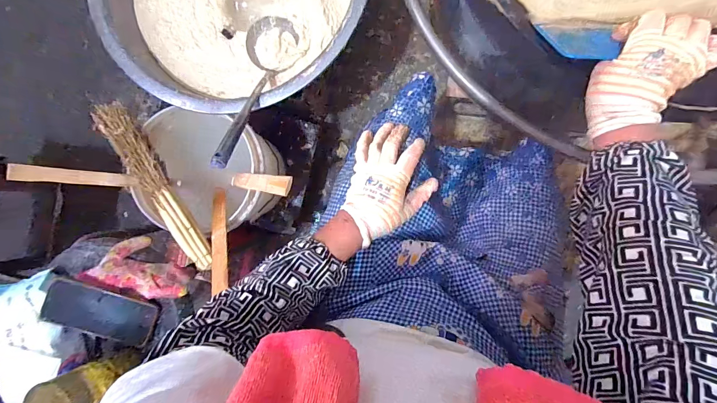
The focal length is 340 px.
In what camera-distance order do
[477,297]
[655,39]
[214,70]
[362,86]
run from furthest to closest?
[362,86], [214,70], [477,297], [655,39]

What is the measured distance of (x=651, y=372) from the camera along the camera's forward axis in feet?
0.811

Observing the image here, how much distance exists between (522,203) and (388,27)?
685 mm

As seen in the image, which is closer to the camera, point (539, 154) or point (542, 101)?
point (539, 154)

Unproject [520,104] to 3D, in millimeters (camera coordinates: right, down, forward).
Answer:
(293, -176, 605)

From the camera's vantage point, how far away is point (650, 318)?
0.271 metres

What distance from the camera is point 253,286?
0.369m

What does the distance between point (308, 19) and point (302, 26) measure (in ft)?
0.065

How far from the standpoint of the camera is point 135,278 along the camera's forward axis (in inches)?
21.69

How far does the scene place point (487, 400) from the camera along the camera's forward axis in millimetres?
235

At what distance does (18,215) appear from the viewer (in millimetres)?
1045

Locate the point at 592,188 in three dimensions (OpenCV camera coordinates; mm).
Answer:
(252, -14, 360)

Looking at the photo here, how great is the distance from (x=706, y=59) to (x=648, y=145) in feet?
0.343

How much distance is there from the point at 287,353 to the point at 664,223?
1.101 feet

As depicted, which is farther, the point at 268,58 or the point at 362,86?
the point at 362,86

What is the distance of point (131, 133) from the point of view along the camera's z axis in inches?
23.67

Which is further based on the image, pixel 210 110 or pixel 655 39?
pixel 210 110

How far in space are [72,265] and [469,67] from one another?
774 mm

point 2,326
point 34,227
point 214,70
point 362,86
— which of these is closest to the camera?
point 2,326

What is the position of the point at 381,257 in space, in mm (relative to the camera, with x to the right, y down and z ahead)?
(32, 79, 467)

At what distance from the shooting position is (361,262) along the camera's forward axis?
18.17 inches

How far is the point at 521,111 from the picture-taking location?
1.994ft

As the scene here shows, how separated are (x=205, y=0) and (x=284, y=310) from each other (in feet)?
2.136
